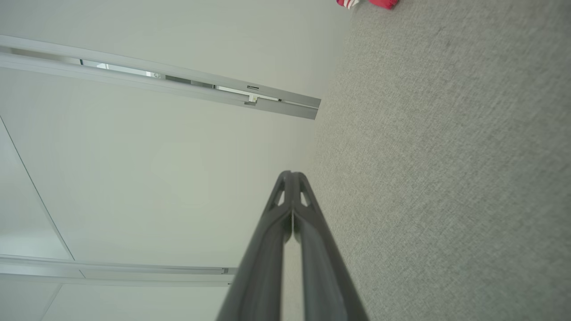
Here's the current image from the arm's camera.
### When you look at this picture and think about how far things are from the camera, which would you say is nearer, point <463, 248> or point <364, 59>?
point <463, 248>

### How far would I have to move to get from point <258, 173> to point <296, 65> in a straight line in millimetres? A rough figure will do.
428 millimetres

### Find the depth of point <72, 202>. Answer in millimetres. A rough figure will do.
869 millimetres

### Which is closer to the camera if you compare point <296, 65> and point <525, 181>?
point <525, 181>

